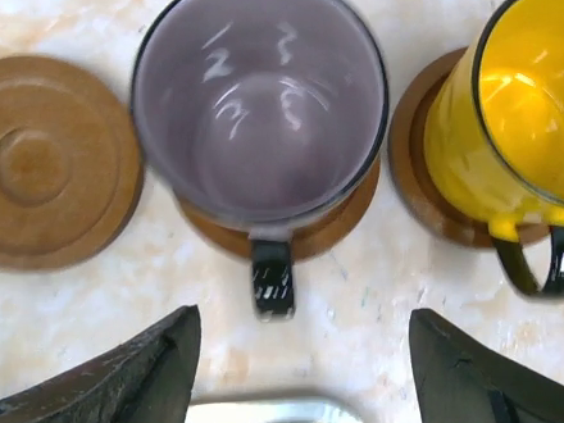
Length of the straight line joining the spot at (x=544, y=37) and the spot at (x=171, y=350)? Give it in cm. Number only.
20.3
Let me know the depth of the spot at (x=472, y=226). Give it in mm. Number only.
252
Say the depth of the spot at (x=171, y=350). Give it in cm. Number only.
11.7
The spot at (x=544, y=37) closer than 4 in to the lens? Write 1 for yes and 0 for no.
0
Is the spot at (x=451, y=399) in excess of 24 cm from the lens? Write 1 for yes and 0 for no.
0
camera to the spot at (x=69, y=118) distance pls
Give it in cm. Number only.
26.4
